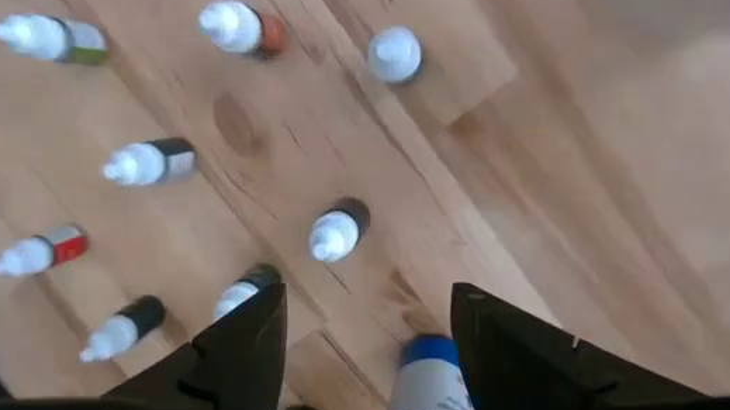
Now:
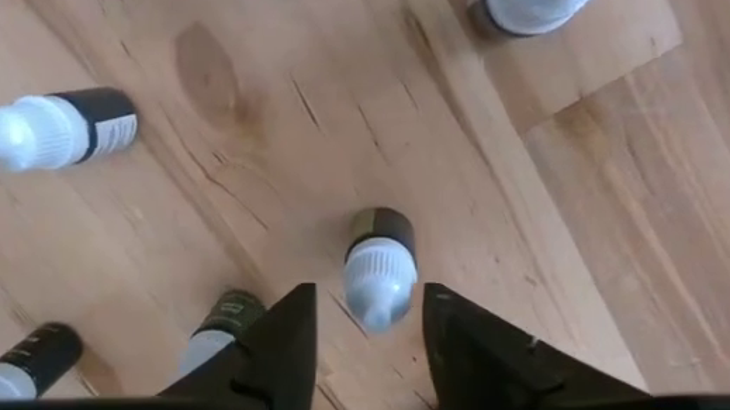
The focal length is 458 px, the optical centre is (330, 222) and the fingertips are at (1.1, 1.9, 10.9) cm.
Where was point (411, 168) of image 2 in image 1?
[363, 170]
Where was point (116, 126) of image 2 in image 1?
[180, 158]
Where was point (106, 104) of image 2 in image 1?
[174, 146]
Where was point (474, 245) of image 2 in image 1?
[410, 219]
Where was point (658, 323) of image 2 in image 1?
[553, 269]
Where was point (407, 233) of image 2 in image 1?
[363, 214]
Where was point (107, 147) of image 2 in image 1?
[175, 170]
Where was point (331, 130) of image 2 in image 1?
[309, 151]
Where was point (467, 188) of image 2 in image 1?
[400, 180]
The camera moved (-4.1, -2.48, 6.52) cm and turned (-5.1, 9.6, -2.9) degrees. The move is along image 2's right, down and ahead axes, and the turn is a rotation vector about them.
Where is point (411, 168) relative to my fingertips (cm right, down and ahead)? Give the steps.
Match in image 1: (363, 170)
Lens distortion: small
Corrected for the turn = (363, 170) rotated by (5.1, -9.6, 2.9) degrees = (290, 128)
Shift in x = 290 - 411 = -121 px
Pixels from centre = 290 - 330 = -40 px
Depth = (focal length × move right - pixels from centre × move ahead) / shift = (458 × (-4.1) - (-40) × 6.52) / (-121) = (-1877.8 - (-260.8)) / (-121) = -1617 / (-121) = 13.4 cm
Right of the camera = (x - centre x) × depth / focal length = (411 - 330) × 13.4 / 458 = 2.4 cm
Down from the camera = (y - centre y) × depth / focal length = (168 - 222) × 13.4 / 458 = -1.6 cm
From the fingertips = (right, down, depth) - fingertips = (2.4, -1.6, 13.4) - (1.1, 1.9, 10.9) = (1.3, -3.5, 2.5) cm
Would the fingertips close on that exact spot? no
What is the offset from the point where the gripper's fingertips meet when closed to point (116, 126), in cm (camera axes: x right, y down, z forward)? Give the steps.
Match in image 1: (180, 158)
Lens distortion: small
Corrected for the turn = (180, 158) rotated by (5.1, -9.6, 2.9) degrees = (90, 99)
Shift in y = 99 - 126 = -27 px
Pixels from centre = 99 - 222 = -123 px
Depth = (focal length × move down - pixels from centre × move ahead) / shift = (458 × (-2.48) - (-123) × 6.52) / (-27) = (-1135.84 - (-801.96)) / (-27) = -333.88 / (-27) = 12.4 cm
Right of the camera = (x - centre x) × depth / focal length = (116 - 330) × 12.4 / 458 = -5.8 cm
Down from the camera = (y - centre y) × depth / focal length = (126 - 222) × 12.4 / 458 = -2.6 cm
From the fingertips = (right, down, depth) - fingertips = (-5.8, -2.6, 12.4) - (1.1, 1.9, 10.9) = (-6.9, -4.5, 1.5) cm
Would the fingertips close on that exact spot? no
